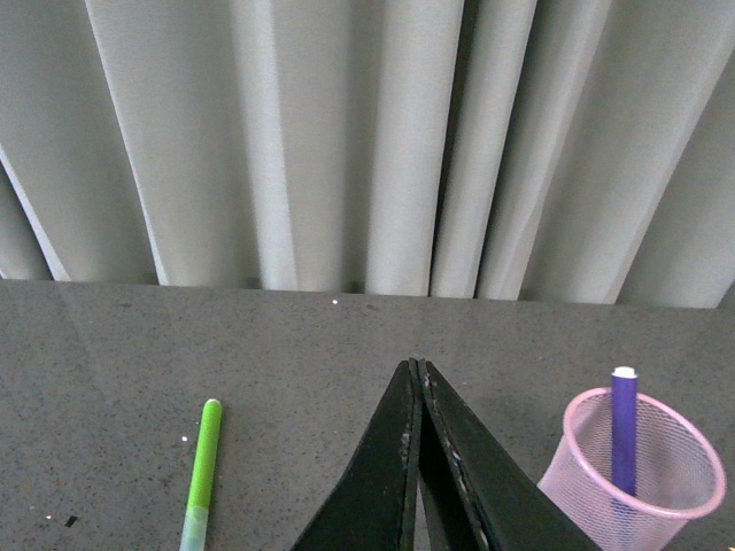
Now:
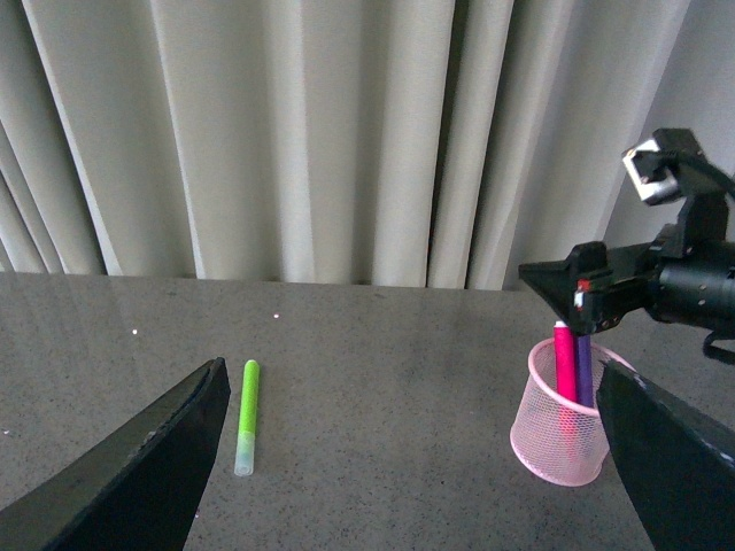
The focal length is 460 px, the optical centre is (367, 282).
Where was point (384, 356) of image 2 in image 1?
[376, 390]
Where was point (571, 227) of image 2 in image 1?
[604, 230]
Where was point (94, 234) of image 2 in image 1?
[34, 233]
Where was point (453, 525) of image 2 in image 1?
out of view
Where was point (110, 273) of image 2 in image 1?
[56, 278]
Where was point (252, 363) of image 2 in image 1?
[213, 403]
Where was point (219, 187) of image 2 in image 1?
[179, 179]
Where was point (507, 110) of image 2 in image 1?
[533, 85]
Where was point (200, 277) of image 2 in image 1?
[162, 283]
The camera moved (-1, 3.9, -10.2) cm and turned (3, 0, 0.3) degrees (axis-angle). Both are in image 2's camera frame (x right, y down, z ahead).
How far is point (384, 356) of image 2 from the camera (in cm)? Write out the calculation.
Same point in image 1: (376, 390)
Lens distortion: small
With the camera's turn undone = (376, 390) rotated by (-3, 0, -0.3) degrees = (377, 416)
Parallax in y = 416 − 356 = 60 px
Pixels from centre = 416 − 282 = 134 px
Depth = (focal length × move down − pixels from centre × move ahead) / parallax = (460 × 3.9 − 134 × (-10.2)) / 60 = (1794 − (-1366.8)) / 60 = 3160.8 / 60 = 52.7 cm
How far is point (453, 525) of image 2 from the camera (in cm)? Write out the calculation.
Same point in image 1: out of view, so can't triangulate
Depth ≈ 35.9 cm
